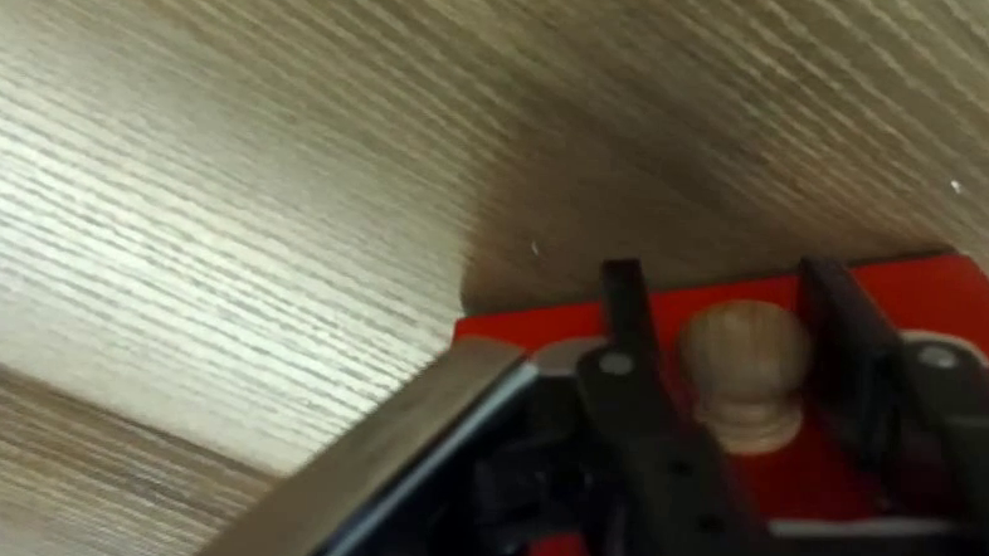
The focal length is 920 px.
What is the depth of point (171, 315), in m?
0.213
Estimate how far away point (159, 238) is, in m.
0.202
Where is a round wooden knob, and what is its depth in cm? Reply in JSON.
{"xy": [744, 337], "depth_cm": 16.1}
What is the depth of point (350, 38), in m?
0.178
